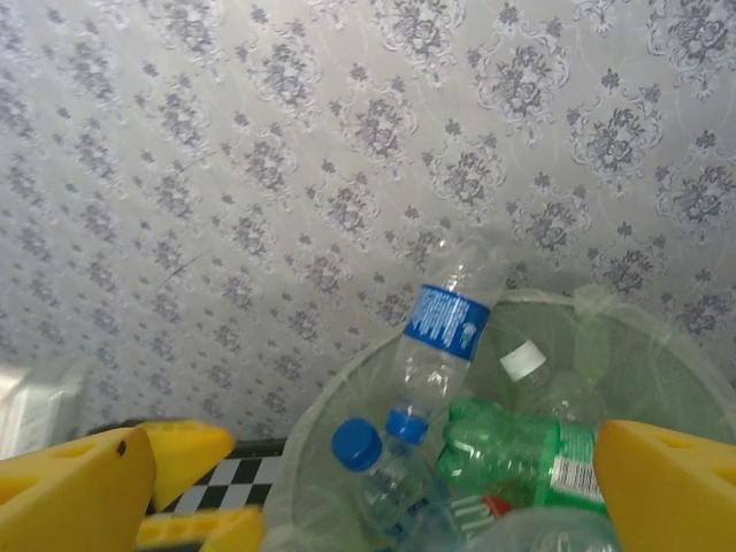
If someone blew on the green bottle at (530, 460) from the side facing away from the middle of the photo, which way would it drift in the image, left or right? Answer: left
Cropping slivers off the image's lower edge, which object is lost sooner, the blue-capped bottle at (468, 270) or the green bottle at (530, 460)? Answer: the green bottle
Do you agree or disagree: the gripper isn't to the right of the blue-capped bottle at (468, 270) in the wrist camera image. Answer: agree
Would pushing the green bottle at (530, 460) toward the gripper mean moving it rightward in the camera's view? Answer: no
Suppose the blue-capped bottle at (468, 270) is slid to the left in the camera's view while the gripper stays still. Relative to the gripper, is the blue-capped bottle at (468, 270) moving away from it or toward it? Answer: toward it
